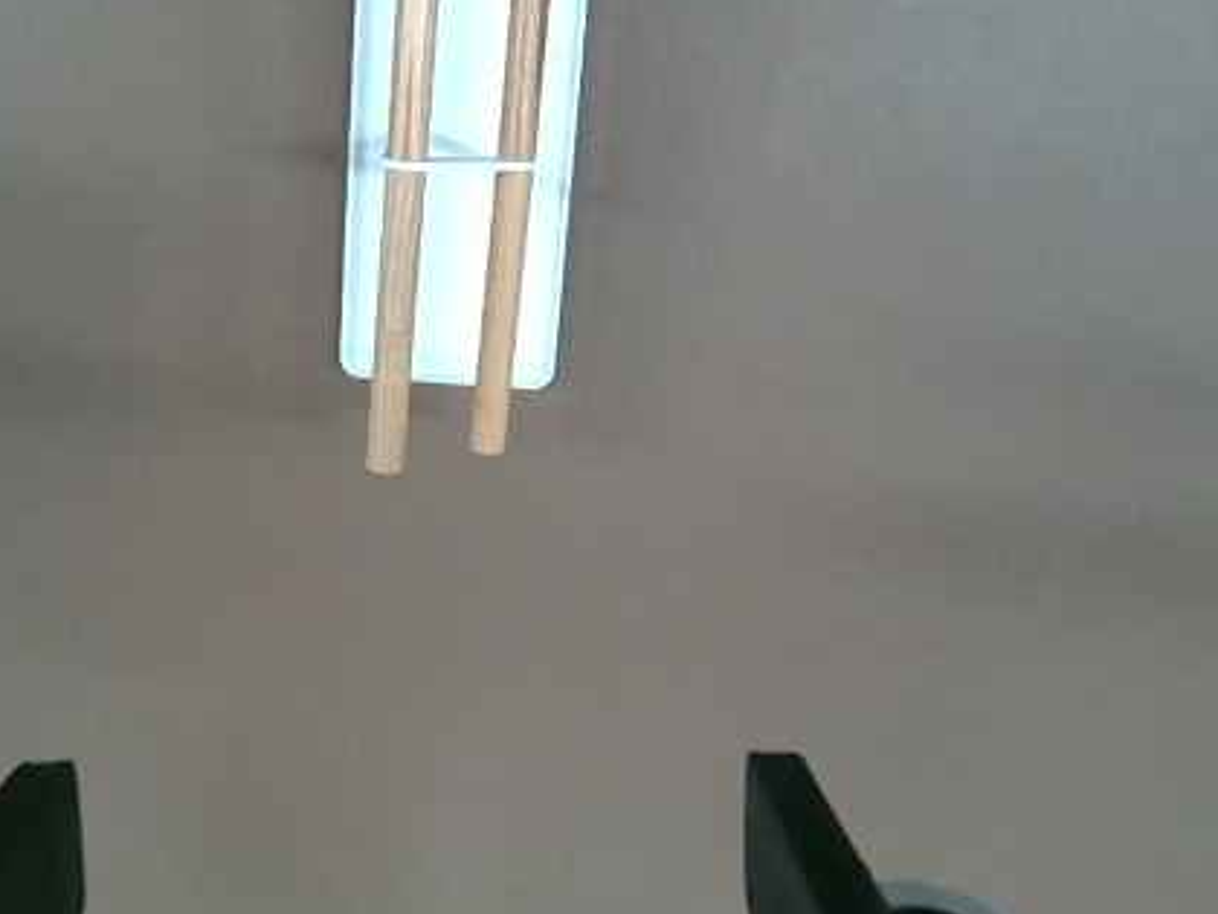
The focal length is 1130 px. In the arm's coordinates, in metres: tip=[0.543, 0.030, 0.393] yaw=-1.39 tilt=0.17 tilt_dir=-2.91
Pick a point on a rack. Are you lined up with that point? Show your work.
Rack: at (462, 265)
Spot straight below the gripper: (459, 286)
Offset right in the picture ≈ 0.002 m
Offset up in the picture ≈ 0.010 m
Picture right, in the arm's axes = (cos(yaw), sin(yaw)) = (cos(-1.39), sin(-1.39)) = (0.180, -0.984)
Picture up, in the arm's axes = (-sin(yaw), cos(yaw)) = (0.984, 0.180)
Move = offset right · picture right + offset up · picture up = 0.002 · (0.180, -0.984) + 0.010 · (0.984, 0.180) = (0.010, 0.000) m
New position = tip + move = (0.543, 0.030) + (0.010, 0.000) = (0.553, 0.030) m
Distance to move = √(0.010² + 0.000²) = 0.010 m
Lined up (within 0.02 m)? 0.010 < 0.02, so yes
